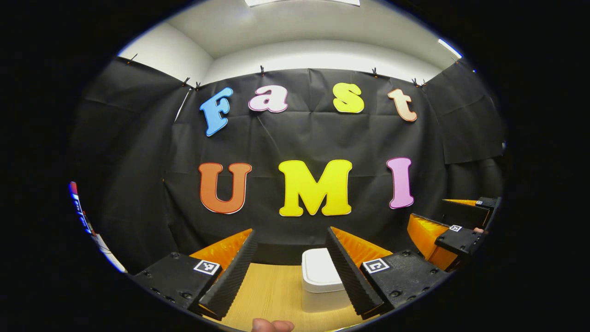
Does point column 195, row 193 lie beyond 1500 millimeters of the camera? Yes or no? no
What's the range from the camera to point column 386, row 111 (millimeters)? 654
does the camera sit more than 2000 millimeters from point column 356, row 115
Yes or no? no
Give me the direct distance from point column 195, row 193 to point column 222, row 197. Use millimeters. 162
